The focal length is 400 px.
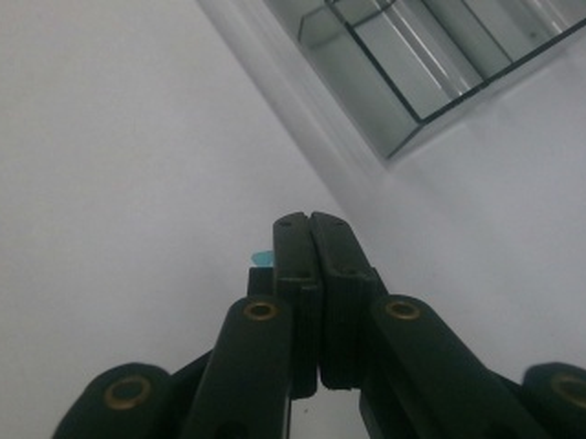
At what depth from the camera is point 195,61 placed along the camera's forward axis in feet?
0.545

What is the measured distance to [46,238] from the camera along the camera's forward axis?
0.142 metres

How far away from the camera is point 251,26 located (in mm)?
174

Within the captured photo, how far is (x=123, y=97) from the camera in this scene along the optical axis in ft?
0.519

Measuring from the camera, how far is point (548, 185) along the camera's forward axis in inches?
7.02

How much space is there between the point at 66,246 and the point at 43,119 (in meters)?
0.053

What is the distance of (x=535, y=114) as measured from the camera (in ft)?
0.606

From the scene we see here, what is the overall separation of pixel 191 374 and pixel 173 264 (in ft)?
0.288

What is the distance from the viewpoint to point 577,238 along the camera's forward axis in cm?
17.5

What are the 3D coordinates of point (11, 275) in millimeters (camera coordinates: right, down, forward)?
(-103, 21, 138)

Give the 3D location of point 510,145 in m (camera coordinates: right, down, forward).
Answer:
(0.094, -0.032, 0.180)

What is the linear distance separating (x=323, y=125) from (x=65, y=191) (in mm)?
107

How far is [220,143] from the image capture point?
6.32 inches

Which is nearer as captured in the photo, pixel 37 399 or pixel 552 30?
pixel 37 399

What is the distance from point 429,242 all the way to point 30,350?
156 mm

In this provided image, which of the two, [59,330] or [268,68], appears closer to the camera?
[59,330]

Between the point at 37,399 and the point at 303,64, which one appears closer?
the point at 37,399

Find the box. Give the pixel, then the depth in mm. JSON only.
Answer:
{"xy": [429, 63], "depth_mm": 178}
